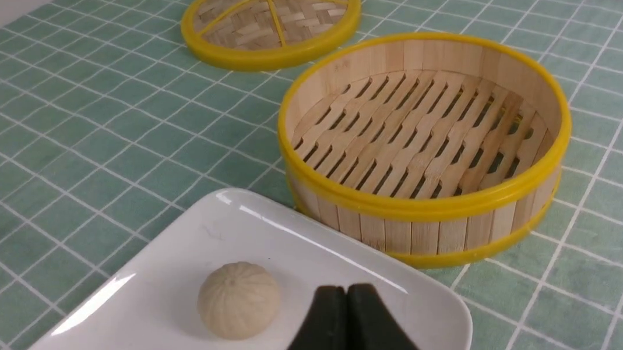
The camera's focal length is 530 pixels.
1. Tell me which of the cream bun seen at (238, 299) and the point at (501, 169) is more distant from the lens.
The point at (501, 169)
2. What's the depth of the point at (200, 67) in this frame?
608 mm
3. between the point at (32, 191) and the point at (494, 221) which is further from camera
The point at (32, 191)
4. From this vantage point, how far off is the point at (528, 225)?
379 mm
